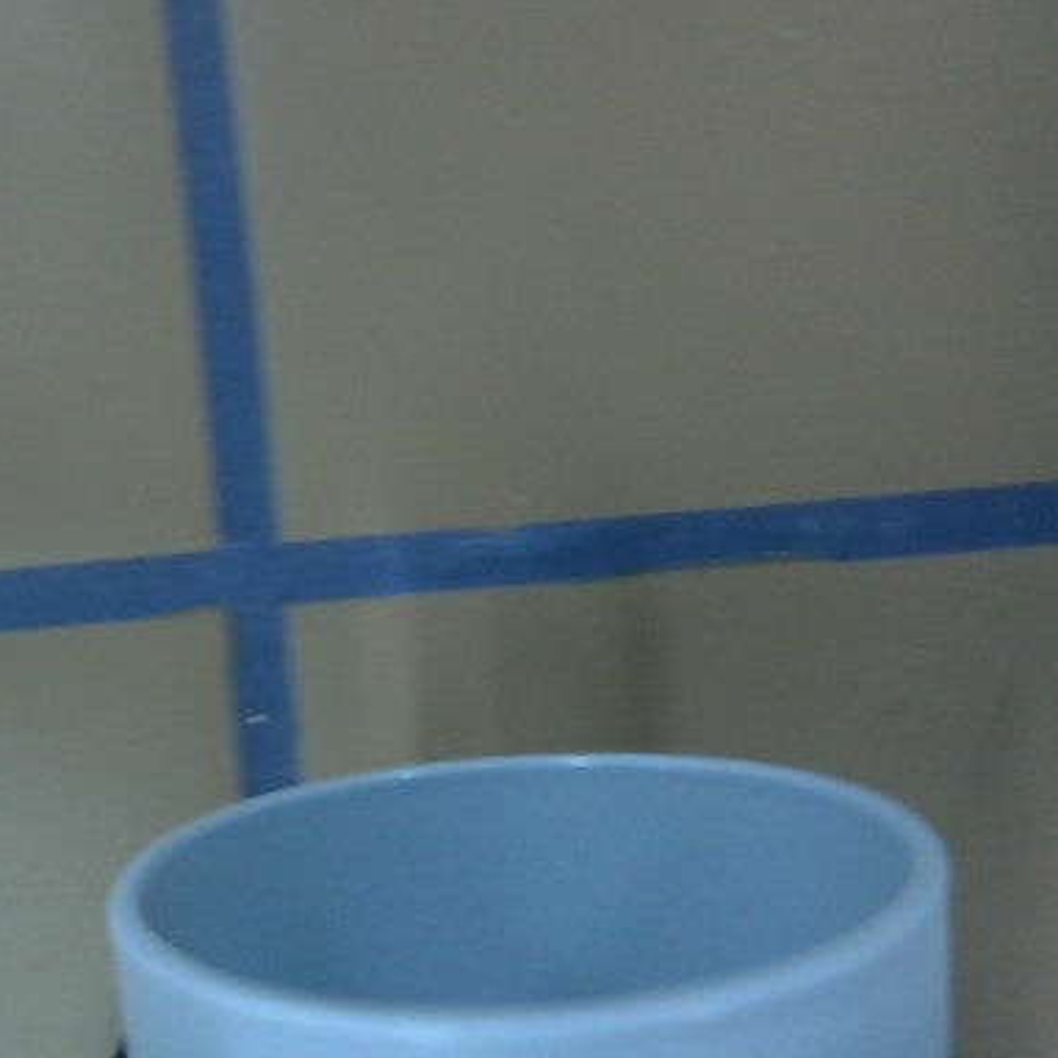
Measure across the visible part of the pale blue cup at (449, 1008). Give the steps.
Physical size ≈ 8.1 cm
Endpoints: (123, 1008), (948, 1008)
Size in the image = 948 - 123 = 825 px
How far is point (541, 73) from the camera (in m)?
0.205
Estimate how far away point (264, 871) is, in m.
0.162
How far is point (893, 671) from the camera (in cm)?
20.2
